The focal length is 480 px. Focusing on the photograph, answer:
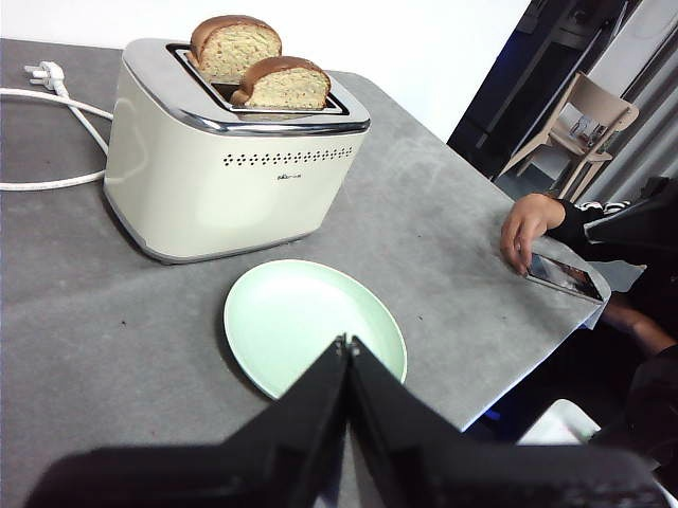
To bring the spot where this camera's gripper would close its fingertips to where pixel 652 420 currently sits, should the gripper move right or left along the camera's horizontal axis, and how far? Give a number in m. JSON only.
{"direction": "right", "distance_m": 0.308}

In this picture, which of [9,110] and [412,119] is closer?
[9,110]

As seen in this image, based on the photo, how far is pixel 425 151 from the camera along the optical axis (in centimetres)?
103.4

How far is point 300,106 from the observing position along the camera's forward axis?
18.93 inches

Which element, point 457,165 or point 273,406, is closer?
point 273,406

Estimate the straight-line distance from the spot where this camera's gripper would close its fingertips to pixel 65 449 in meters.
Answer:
0.314

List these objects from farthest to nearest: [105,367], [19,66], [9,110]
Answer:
[19,66] > [9,110] > [105,367]

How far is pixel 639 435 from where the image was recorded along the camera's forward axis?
0.498 meters

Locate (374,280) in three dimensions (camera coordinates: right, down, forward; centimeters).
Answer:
(3.7, 3.5, 63.5)

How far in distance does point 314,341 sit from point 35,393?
244 millimetres

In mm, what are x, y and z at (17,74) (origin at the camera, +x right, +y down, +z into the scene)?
(-439, -241, 642)

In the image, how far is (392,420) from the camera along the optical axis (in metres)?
0.085

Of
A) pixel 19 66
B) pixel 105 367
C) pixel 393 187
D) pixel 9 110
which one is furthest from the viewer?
pixel 393 187

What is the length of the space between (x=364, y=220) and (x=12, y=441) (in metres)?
0.510

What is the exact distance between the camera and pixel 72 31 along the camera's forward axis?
754 mm

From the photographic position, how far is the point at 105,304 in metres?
0.444

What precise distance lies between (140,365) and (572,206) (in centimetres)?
85.5

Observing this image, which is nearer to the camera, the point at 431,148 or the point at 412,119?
the point at 431,148

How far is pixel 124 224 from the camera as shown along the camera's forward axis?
49.6cm

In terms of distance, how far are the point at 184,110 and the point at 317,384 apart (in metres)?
0.356

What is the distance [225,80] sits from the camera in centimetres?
47.0

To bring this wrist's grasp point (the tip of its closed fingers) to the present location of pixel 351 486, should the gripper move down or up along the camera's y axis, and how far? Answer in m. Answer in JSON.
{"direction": "down", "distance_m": 0.169}

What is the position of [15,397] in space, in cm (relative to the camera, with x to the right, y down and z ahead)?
(-24.5, 10.6, 35.7)

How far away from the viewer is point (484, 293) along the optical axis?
0.722m

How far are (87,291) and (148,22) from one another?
581 millimetres

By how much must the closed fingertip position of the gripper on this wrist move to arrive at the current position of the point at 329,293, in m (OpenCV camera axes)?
(-0.019, 0.019, 0.428)

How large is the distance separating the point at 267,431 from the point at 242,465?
2.9 cm
